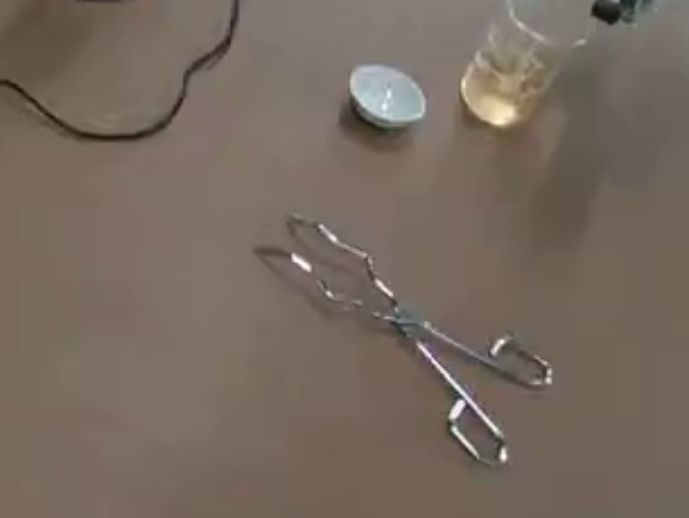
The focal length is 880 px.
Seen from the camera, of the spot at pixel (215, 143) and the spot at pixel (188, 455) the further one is the spot at pixel (215, 143).
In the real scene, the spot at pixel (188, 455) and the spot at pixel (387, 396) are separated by 149 mm, point to point.
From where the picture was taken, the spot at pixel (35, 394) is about 521 mm away.
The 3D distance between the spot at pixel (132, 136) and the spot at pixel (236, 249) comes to 125 mm.
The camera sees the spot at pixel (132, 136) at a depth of 672 mm.
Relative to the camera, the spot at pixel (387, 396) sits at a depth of 607 mm.
